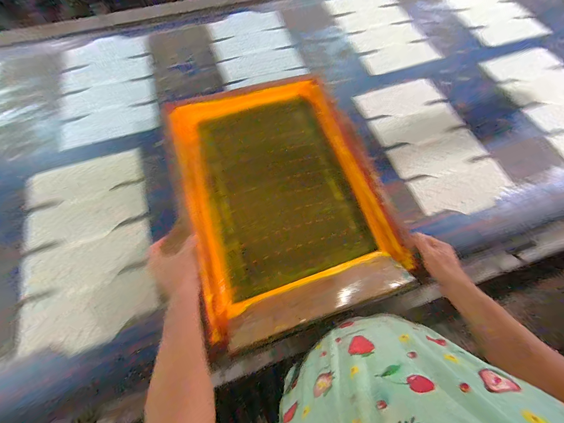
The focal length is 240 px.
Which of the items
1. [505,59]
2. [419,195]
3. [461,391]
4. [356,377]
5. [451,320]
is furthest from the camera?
[505,59]

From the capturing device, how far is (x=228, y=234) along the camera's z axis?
61.7 centimetres

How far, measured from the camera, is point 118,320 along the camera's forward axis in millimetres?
552

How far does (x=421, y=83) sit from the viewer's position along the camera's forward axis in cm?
80.7

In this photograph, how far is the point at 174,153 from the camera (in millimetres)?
705

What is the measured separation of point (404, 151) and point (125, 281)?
0.83 metres

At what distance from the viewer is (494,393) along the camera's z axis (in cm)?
26.1

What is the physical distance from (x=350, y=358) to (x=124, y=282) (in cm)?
53.0

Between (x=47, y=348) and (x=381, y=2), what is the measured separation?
1.53 meters

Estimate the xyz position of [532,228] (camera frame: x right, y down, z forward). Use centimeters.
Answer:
(68.4, 4.8, 66.7)

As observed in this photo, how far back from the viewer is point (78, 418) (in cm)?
45.3

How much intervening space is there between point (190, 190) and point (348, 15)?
101.5 centimetres

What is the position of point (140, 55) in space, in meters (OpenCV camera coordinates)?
(-0.518, -0.568, 0.886)

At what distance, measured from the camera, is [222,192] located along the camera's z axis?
0.67 m

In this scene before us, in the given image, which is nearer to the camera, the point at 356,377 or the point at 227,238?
the point at 356,377

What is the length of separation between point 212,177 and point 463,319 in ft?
2.17

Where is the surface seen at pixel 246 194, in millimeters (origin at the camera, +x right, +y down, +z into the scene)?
(-98, -47, 671)

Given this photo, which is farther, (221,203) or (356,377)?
(221,203)

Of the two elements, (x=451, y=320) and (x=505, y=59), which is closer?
(x=451, y=320)

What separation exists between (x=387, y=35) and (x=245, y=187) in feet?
3.12

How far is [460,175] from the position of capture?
2.295ft

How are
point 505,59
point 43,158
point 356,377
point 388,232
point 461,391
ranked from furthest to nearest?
point 505,59 → point 43,158 → point 388,232 → point 356,377 → point 461,391

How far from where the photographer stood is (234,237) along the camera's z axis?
24.28 inches
